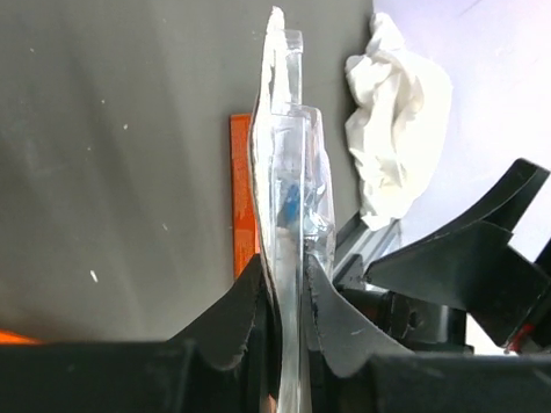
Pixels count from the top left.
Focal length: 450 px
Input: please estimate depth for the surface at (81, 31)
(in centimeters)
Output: 24.5 cm
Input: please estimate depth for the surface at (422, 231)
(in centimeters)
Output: 79.6 cm
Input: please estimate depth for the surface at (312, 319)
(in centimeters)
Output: 9.1 cm
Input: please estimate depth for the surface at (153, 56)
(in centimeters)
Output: 29.1 cm
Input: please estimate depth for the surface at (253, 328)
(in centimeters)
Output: 8.6 cm
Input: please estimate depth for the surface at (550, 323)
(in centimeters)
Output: 24.3 cm
